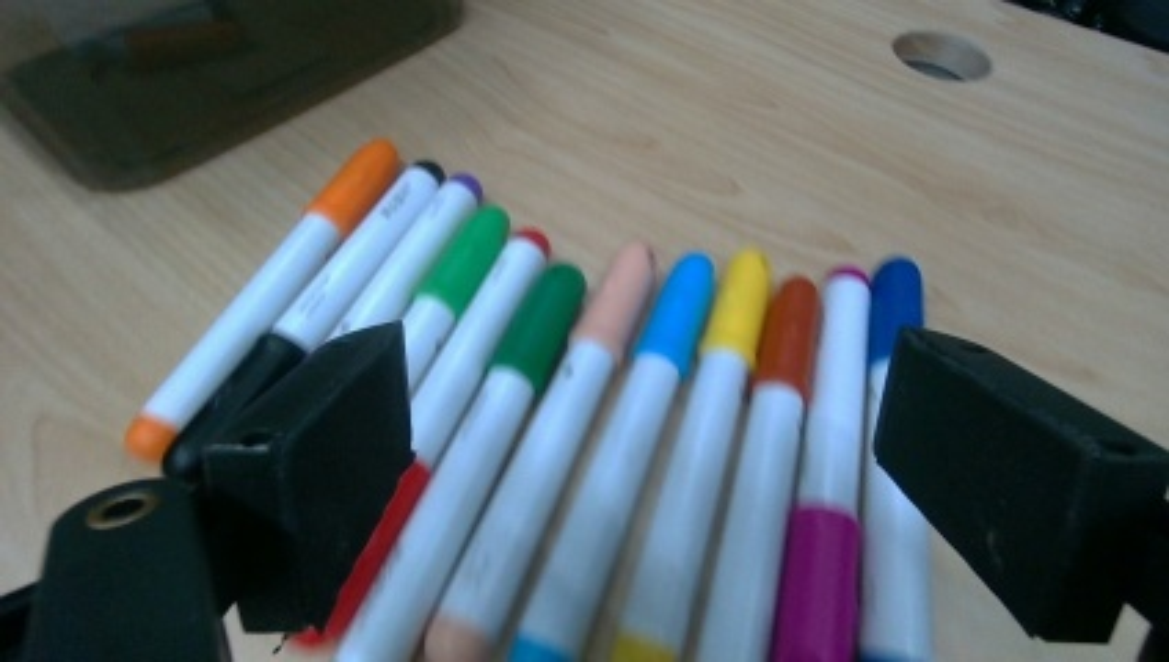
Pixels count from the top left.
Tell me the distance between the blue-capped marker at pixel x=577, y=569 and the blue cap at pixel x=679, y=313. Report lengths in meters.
As the crow flies, the blue-capped marker at pixel x=577, y=569 to the blue cap at pixel x=679, y=313 is 0.082m.
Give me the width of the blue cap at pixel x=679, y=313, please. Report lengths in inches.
The width of the blue cap at pixel x=679, y=313 is 0.6in.
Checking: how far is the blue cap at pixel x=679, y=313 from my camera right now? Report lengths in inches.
From the viewpoint of this photo, the blue cap at pixel x=679, y=313 is 7.3in away.
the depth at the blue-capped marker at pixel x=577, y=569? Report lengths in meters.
Along the camera's viewing axis, the blue-capped marker at pixel x=577, y=569 is 0.139m out.
